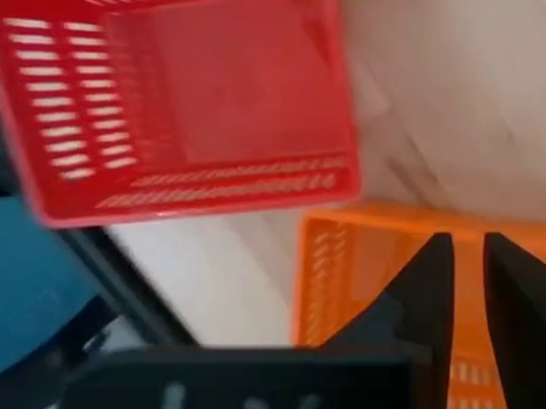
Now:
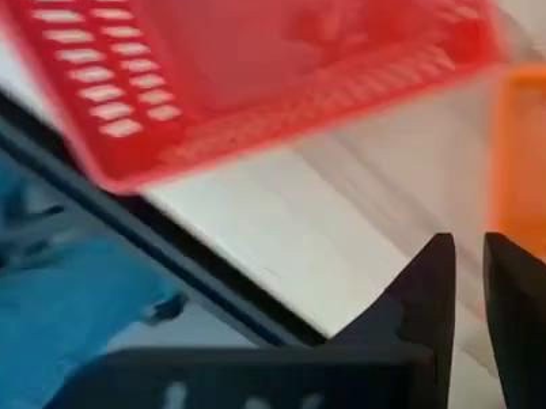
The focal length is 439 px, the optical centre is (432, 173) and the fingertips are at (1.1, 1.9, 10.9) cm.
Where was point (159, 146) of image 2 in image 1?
[106, 192]
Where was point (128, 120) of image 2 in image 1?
[83, 166]
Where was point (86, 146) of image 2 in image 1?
[38, 184]
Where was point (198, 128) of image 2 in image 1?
[148, 180]
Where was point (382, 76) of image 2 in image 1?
[284, 179]
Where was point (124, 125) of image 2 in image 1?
[78, 171]
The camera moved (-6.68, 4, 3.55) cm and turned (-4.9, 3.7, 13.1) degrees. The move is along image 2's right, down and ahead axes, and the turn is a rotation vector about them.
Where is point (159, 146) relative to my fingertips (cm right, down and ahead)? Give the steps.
Same point in image 1: (106, 192)
Lens distortion: small
Corrected for the turn = (106, 192) rotated by (4.9, -3.7, -13.1) degrees = (72, 235)
Shift in y = 235 − 146 = 89 px
Pixels from centre = 235 − 173 = 62 px
Depth = (focal length × move down − pixels from centre × move ahead) ÷ shift = (439 × 4 − 62 × 3.55) ÷ 89 = (1756 − 220.1) ÷ 89 = 1535.9 ÷ 89 = 17.3 cm
Right of the camera = (x − centre x) × depth ÷ focal length = (159 − 432) × 17.3 ÷ 439 = -10.8 cm
Down from the camera = (y − centre y) × depth ÷ focal length = (146 − 173) × 17.3 ÷ 439 = -1.1 cm
From the fingertips = (right, down, depth) − fingertips = (-10.8, -1.1, 17.3) − (1.1, 1.9, 10.9) = (-11.9, -3.0, 6.4) cm
Would closing now pinch that exact spot? no
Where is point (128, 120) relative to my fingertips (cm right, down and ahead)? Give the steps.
Same point in image 1: (83, 166)
Lens distortion: small
Corrected for the turn = (83, 166) rotated by (4.9, -3.7, -13.1) degrees = (39, 214)
Shift in y = 214 − 120 = 94 px
Pixels from centre = 214 − 173 = 41 px
Depth = (focal length × move down − pixels from centre × move ahead) ÷ shift = (439 × 4 − 41 × 3.55) ÷ 94 = (1756 − 145.55) ÷ 94 = 1610.45 ÷ 94 = 17.1 cm
Right of the camera ≈ -12.0 cm
Down from the camera ≈ -2.1 cm
From the fingertips = (right, down, depth) − fingertips = (-12.0, -2.1, 17.1) − (1.1, 1.9, 10.9) = (-13.1, -4.0, 6.2) cm
Would closing now pinch that exact spot? no
